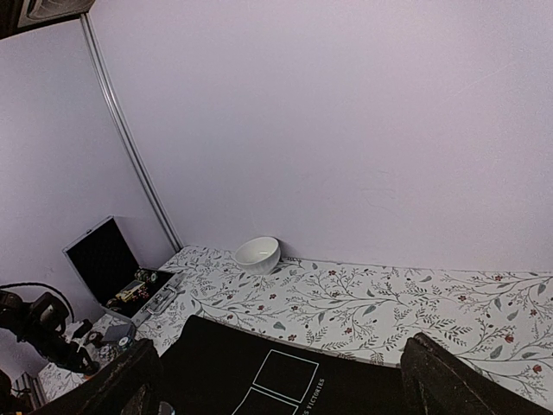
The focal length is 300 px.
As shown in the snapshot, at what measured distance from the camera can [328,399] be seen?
0.369m

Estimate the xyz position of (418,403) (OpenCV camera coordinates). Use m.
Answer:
(0.049, 0.068, 0.078)

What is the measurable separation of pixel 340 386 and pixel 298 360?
90mm

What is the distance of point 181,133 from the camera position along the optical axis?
0.760 metres

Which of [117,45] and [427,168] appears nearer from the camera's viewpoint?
[427,168]

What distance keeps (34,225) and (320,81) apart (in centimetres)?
85.5

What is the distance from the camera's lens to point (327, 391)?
0.382 m

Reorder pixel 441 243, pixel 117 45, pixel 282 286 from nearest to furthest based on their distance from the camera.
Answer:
pixel 441 243 → pixel 282 286 → pixel 117 45

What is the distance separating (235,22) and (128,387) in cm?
61.3

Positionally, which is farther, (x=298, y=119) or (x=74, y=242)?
(x=74, y=242)

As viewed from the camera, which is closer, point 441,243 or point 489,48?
point 489,48

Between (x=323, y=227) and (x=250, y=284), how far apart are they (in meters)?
0.236

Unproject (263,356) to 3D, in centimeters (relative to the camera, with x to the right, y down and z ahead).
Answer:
(-2.7, 26.8, 47.7)

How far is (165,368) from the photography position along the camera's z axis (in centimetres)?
51.8

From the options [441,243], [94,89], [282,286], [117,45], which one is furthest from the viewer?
[94,89]

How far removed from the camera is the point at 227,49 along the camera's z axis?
55.4 cm

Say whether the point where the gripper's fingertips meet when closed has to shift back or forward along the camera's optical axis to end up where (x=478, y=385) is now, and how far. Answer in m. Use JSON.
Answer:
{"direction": "back", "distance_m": 0.039}

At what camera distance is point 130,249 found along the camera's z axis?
3.033ft

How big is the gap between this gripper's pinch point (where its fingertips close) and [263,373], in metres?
0.425

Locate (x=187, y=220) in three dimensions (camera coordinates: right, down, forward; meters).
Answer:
(-0.302, 0.048, 0.958)

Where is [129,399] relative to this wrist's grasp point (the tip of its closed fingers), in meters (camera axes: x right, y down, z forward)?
(-0.050, 0.011, -0.020)

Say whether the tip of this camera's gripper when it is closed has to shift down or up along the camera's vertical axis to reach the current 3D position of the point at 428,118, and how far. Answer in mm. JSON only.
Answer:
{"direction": "up", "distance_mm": 194}

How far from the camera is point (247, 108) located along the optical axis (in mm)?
605

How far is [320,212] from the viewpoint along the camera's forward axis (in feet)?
2.093

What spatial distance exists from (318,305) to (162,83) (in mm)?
673

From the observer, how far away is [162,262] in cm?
102.5

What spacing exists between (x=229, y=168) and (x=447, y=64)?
1.763 ft
